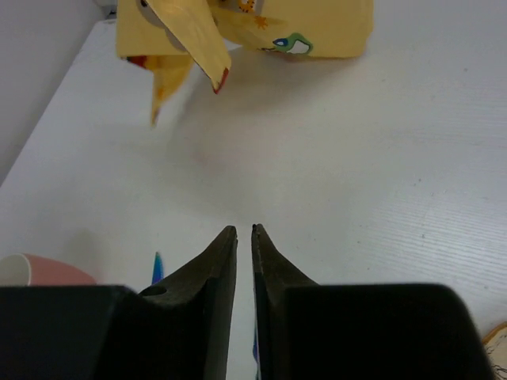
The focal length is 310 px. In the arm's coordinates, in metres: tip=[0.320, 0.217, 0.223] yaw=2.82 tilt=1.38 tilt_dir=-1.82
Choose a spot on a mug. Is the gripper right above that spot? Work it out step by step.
Mug: at (24, 269)
Spot straight below the gripper: (324, 297)
Gap right in the image ≈ -0.329 m
Gap up in the image ≈ 0.040 m
Image right, in the arm's axes = (cos(yaw), sin(yaw)) = (cos(2.82), sin(2.82)) = (-0.949, 0.316)
Image up, in the arm's axes = (-sin(yaw), cos(yaw)) = (-0.316, -0.949)
Move = gap right × image right + gap up × image up = -0.329 × (-0.949, 0.316) + 0.040 × (-0.316, -0.949) = (0.300, -0.142) m
New position = tip + move = (0.320, 0.217) + (0.300, -0.142) = (0.620, 0.075) m
Length of the move = √(0.300² + (-0.142)²) = 0.332 m
Lined up (within 0.02 m)? 0.332 ≥ 0.02, so no
